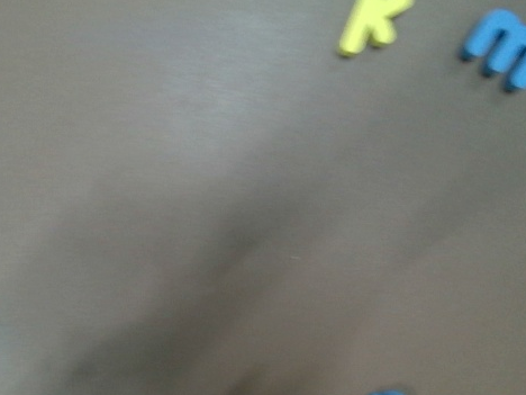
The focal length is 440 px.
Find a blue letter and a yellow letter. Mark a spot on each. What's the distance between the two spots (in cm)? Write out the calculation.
Blue letter: pixel (518, 43), depth ≈ 20.2 cm
Yellow letter: pixel (377, 6), depth ≈ 19.8 cm
Difference in the image plane ≈ 7.0 cm
Depth difference = 20.2 - 19.8 = 0.4 cm
Straight-line distance = sqrt(difference in the image plane^2 + depth difference^2) = sqrt(7.0^2 + 0.4^2) = 7.0 cm
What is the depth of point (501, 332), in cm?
23.7
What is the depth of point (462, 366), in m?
0.240
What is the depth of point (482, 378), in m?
0.242
